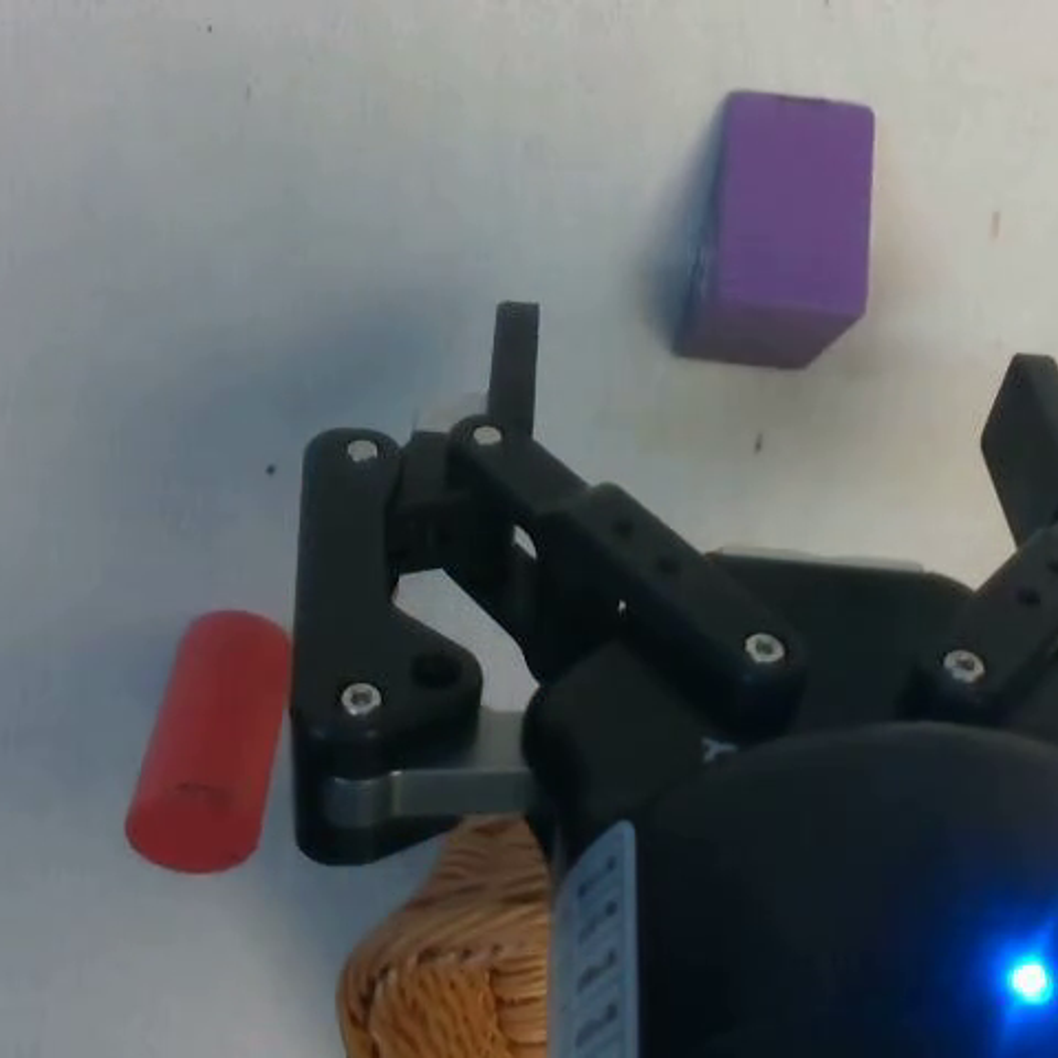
the block breadth: 3.0 cm
the block len: 5.6 cm
the block camera range: 24.9 cm
